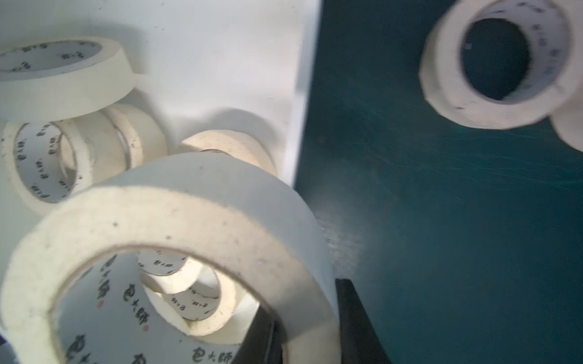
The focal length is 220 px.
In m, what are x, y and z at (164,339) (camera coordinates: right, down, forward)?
(-0.061, 0.071, 0.112)

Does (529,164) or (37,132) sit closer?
(529,164)

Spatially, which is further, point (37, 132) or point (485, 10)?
point (37, 132)

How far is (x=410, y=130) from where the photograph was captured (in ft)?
0.756

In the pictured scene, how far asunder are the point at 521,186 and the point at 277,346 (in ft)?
0.937

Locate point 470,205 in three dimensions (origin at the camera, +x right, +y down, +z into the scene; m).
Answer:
(0.189, 0.023, 0.230)

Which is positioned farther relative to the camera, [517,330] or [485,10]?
[517,330]

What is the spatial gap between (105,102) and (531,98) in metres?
0.391

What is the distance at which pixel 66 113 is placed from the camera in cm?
21.2

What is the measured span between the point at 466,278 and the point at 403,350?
4.35 inches

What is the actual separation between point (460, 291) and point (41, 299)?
12.87 inches

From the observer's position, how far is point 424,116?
22.6 centimetres

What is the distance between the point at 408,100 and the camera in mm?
226

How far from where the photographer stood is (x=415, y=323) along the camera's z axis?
10.31 inches

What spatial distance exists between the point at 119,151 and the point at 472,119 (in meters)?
0.352

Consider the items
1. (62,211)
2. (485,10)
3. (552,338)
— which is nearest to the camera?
(62,211)

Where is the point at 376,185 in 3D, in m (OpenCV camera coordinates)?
(0.095, 0.003, 0.246)

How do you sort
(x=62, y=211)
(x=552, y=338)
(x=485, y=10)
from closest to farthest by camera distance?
1. (x=62, y=211)
2. (x=485, y=10)
3. (x=552, y=338)

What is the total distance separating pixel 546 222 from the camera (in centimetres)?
21.8

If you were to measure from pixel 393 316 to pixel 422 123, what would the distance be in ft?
0.691

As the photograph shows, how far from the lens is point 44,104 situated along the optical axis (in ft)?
0.672

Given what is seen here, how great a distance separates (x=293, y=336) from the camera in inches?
2.64

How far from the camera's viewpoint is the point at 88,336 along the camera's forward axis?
8.8 cm
